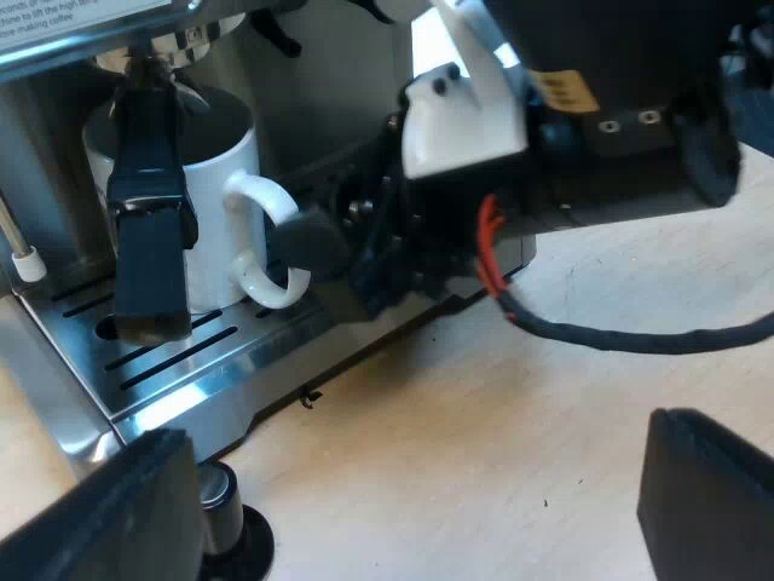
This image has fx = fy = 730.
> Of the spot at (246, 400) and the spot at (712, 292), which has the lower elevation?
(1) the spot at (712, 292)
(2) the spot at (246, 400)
1
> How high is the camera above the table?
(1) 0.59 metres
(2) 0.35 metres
2
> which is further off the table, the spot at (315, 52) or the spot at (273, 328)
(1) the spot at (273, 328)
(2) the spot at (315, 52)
2
